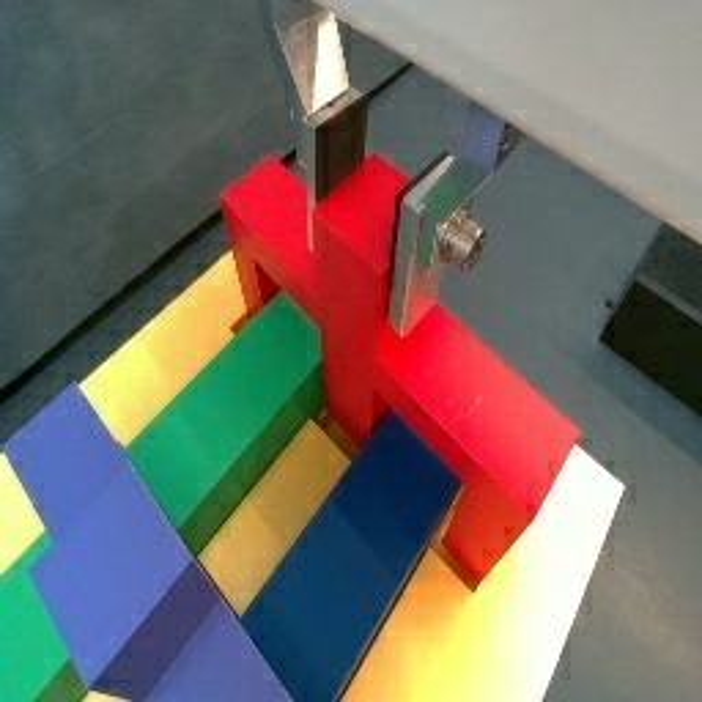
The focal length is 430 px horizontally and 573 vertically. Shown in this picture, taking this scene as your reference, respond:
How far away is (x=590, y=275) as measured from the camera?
339mm

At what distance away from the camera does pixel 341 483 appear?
17.1cm

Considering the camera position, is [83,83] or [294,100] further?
[83,83]

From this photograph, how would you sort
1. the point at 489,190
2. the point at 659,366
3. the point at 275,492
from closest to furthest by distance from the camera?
the point at 275,492, the point at 659,366, the point at 489,190

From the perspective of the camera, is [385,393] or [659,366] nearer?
[385,393]

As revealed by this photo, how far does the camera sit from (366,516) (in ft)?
0.54

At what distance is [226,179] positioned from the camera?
0.35 metres

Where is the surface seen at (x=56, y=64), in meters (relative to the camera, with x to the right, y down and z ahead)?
(-0.190, -0.145, 0.283)

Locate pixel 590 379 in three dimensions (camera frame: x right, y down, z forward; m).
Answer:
(0.171, 0.013, 0.294)

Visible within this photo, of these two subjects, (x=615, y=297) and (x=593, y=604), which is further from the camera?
(x=615, y=297)

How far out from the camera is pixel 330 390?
20.8 centimetres

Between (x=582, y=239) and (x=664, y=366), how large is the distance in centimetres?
10.8

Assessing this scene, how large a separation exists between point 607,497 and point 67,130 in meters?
0.36

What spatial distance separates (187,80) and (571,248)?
0.33m

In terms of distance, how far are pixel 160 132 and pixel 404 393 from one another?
0.27 metres

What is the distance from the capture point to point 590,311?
323 millimetres

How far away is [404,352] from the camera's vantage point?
0.15 metres

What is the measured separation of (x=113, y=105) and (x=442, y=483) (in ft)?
0.97

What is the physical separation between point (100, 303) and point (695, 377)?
40.1 centimetres

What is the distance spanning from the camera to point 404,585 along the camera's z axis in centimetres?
17.3

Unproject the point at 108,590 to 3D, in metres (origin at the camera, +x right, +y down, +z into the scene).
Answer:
(-0.060, 0.045, 0.108)

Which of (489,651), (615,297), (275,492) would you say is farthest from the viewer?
(615,297)

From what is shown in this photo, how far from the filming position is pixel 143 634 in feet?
0.36
